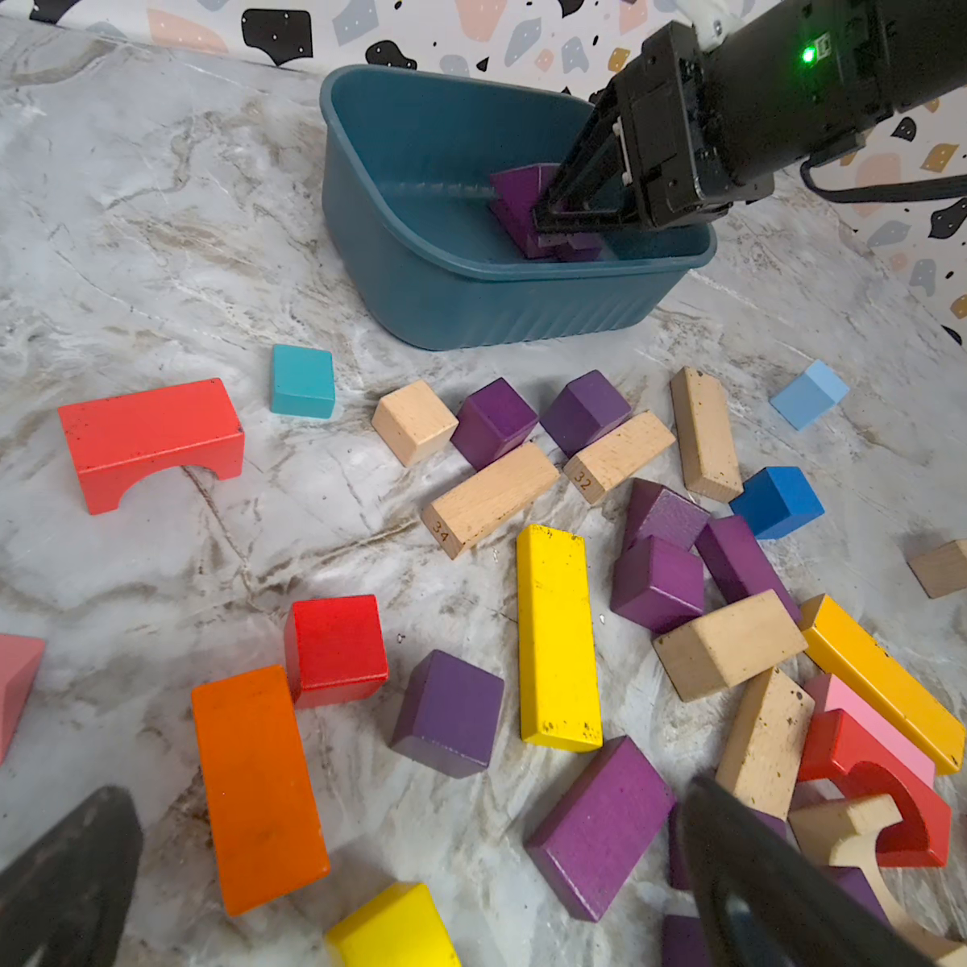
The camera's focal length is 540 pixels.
In a straight line, is the purple bar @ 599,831 more than 0.08 m from where the gripper's fingertips are? True or false?
=> true
quick one: does the purple bar move right or left to get to the teal storage bin @ 421,132?
=> left
With a forward move of 0.3 m, do the fingertips end up short of where they'd be level with the bright blue wooden cube @ 776,501? True or false?
=> false
Imagine someone sliding the bright blue wooden cube @ 776,501 over to the orange block @ 266,827. Right or left, in the image?
=> left
If the goal is to widen the gap to the orange block @ 266,827, should the gripper travel up or down in the image?
=> up
Which way, up or down in the image, would the bright blue wooden cube @ 776,501 have to slide to end up at the orange block @ 266,827?
=> down
can you tell me if the teal storage bin @ 421,132 is down or up from the bright blue wooden cube @ 776,501 in the picture?
=> up
